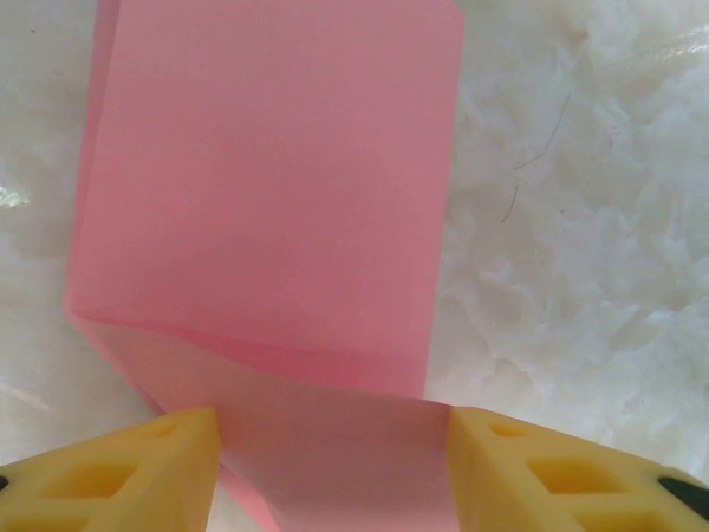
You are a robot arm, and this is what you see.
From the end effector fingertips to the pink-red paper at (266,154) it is 6.8 cm.
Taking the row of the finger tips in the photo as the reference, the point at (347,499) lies below it.
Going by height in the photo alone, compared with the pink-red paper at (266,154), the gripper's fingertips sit lower.
